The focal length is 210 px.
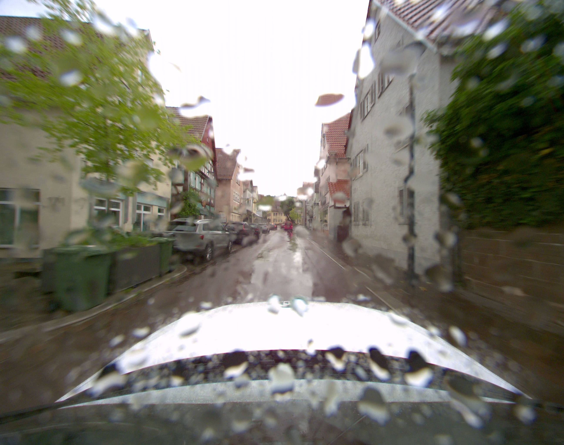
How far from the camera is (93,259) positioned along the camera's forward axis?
3645 mm

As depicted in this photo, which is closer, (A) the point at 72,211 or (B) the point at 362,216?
(A) the point at 72,211

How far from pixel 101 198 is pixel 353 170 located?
12.2 m

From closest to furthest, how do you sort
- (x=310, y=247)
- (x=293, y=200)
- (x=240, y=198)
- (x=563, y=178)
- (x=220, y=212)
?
(x=563, y=178) < (x=310, y=247) < (x=220, y=212) < (x=240, y=198) < (x=293, y=200)

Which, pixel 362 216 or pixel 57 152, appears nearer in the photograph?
pixel 57 152

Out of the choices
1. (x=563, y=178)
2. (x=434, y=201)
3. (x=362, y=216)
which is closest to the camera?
(x=563, y=178)

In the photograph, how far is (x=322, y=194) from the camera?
27.4 m

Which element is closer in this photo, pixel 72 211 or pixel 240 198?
pixel 72 211

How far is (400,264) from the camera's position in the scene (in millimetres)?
6972

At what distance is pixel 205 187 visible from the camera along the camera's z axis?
22.0 m

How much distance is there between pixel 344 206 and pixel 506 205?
13738mm

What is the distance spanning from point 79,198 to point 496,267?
1228 centimetres

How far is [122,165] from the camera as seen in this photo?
496 centimetres

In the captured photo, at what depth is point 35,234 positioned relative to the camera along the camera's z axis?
7.85 meters

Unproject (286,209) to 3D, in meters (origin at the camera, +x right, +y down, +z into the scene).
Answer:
(0.30, -3.91, 70.50)

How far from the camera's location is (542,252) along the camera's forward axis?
3.20 metres

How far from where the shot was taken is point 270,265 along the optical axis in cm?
770

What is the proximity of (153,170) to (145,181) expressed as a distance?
0.31 meters

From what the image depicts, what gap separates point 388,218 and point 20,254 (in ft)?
43.1

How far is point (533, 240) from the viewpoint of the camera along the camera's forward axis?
3.31 m

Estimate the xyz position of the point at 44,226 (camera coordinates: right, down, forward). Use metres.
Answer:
(-8.50, 0.19, 7.44)

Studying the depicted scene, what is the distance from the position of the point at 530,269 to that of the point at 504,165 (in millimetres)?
1691

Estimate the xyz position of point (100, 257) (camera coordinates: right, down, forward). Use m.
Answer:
(-3.31, 0.64, 3.77)
